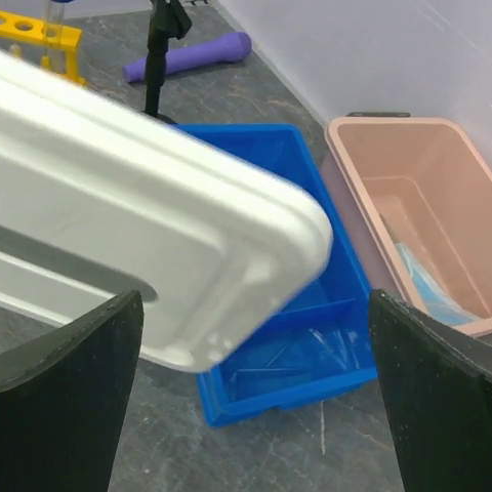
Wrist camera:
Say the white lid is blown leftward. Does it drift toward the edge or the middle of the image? The edge
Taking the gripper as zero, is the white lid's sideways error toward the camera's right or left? Left
